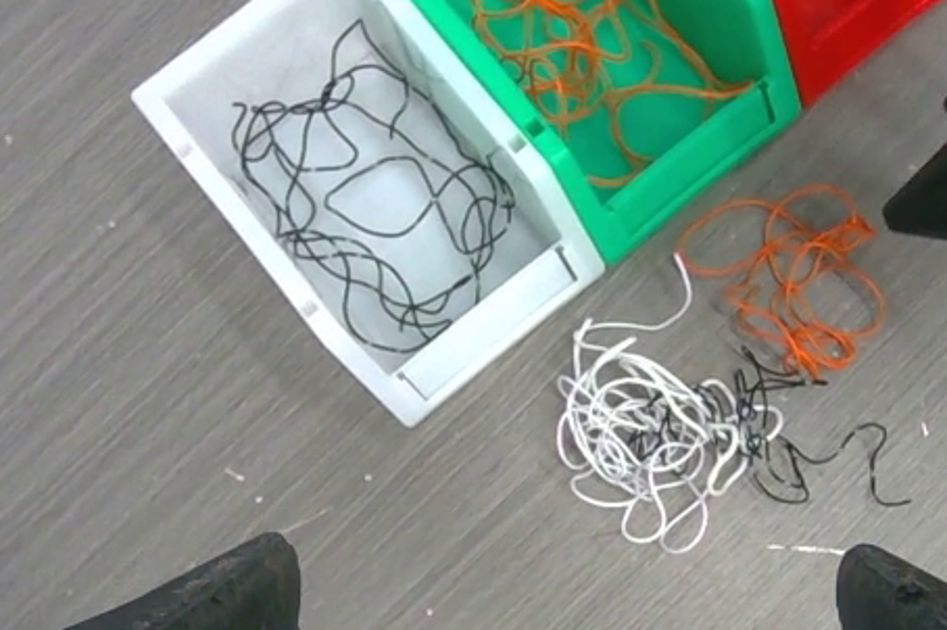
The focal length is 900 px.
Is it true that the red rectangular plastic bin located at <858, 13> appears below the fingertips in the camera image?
No.

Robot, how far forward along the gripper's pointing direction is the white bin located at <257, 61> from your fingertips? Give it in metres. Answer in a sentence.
The gripper's remaining advance to be level with the white bin located at <257, 61> is 0.305 metres.

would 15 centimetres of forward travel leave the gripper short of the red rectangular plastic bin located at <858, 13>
yes

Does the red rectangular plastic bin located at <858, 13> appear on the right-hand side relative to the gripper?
yes

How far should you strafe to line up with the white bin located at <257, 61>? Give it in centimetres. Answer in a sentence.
The off-center distance of the white bin located at <257, 61> from the gripper centerline is 14.1 centimetres left.

